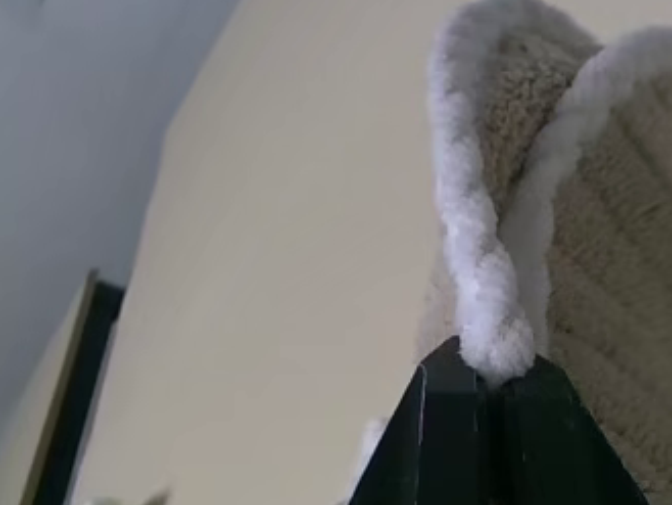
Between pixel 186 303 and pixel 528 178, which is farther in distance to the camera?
pixel 186 303

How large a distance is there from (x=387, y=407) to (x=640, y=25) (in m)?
0.159

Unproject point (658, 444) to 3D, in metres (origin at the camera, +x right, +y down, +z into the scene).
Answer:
(0.057, 0.034, 0.136)

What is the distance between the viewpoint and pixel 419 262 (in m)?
0.322

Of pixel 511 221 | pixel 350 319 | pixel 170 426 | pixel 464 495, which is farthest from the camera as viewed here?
pixel 170 426

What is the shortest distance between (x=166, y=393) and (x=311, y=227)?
0.257 metres

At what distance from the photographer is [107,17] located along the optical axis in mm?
1282

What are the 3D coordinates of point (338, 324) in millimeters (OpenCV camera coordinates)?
(1, 34, 374)

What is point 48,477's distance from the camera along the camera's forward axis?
4.075ft

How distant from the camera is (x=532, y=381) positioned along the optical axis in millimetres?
105

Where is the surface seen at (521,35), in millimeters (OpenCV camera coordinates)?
(34, -39, 146)

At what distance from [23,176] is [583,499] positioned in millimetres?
1580

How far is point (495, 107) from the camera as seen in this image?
13.8cm

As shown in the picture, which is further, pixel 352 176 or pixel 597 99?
pixel 352 176

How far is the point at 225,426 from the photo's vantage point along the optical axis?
471 mm

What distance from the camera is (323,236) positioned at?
439 mm

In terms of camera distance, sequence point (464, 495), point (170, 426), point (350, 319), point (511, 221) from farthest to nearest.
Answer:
1. point (170, 426)
2. point (350, 319)
3. point (511, 221)
4. point (464, 495)

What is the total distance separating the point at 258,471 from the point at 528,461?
0.325 meters

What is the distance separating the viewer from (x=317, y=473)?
334 mm

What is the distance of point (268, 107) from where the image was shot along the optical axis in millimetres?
702

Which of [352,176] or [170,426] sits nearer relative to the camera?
[352,176]

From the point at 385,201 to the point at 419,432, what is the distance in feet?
0.947
